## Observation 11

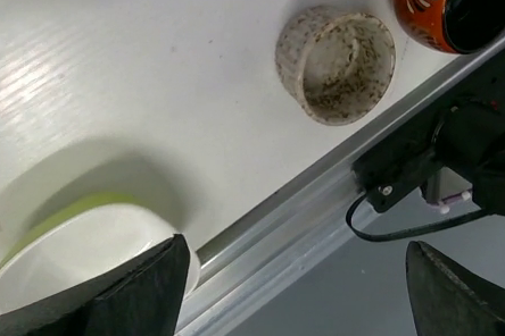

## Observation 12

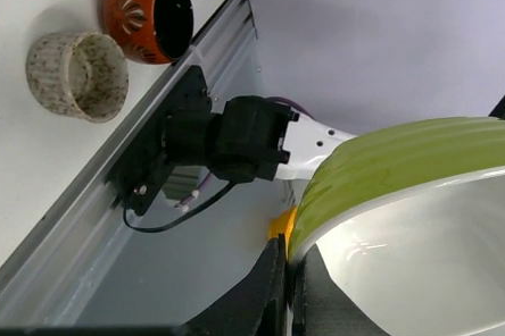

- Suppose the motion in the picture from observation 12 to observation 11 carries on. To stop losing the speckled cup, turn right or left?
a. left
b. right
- b.
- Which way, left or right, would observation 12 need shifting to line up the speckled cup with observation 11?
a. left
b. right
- b.
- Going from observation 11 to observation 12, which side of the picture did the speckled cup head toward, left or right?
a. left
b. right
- a.
